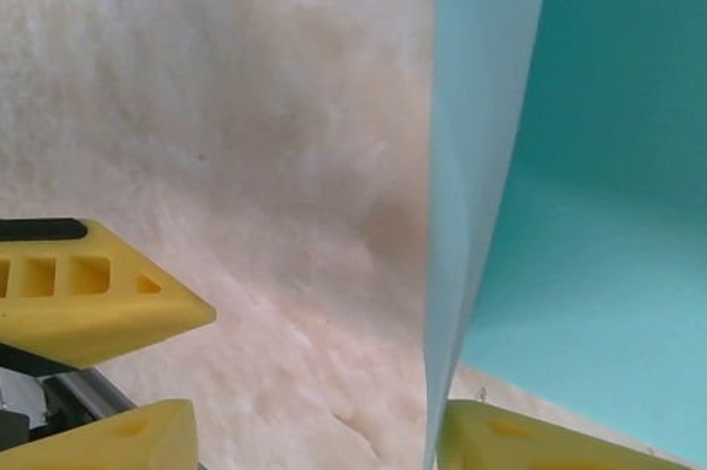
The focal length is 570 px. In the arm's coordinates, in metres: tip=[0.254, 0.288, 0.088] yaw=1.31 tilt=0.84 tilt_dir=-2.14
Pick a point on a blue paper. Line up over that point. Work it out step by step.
Blue paper: pixel (629, 299)
Spot straight below the gripper: (543, 298)
Offset right in the picture ≈ 0.020 m
Offset up in the picture ≈ 0.006 m
Picture right, in the arm's axes = (cos(yaw), sin(yaw)) = (cos(1.31), sin(1.31)) = (0.258, 0.966)
Picture up, in the arm's axes = (-sin(yaw), cos(yaw)) = (-0.966, 0.258)
Move = offset right · picture right + offset up · picture up = 0.020 · (0.258, 0.966) + 0.006 · (-0.966, 0.258) = (-0.001, 0.021) m
Target = tip + move = (0.254, 0.288) + (-0.001, 0.021) = (0.253, 0.309) m
Distance to move = √((-0.001)² + 0.021²) = 0.021 m
Already lined up (within 0.02 m)? 0.021 ≥ 0.02, so no
